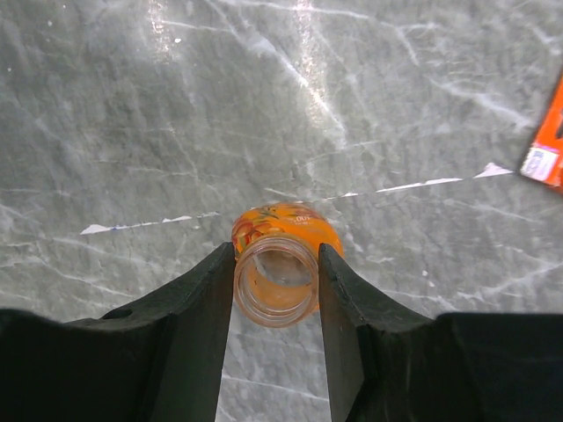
What's the spatial distance between the orange bottle at (283, 225) and point (486, 134) in centimeters?
=> Approx. 17.4 centimetres.
What's the spatial distance between point (244, 329) and point (369, 215) in centimeters?
=> Approx. 13.2 centimetres.
What's the spatial distance between point (297, 90) and point (320, 268) in centimeters?
=> Approx. 15.9 centimetres.
